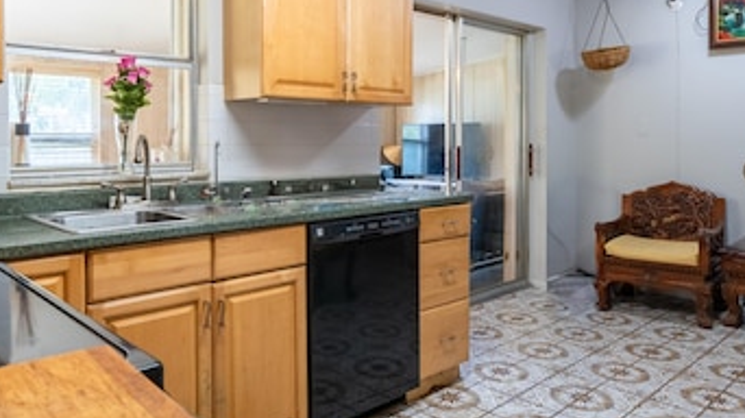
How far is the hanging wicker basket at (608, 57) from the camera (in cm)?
441.8
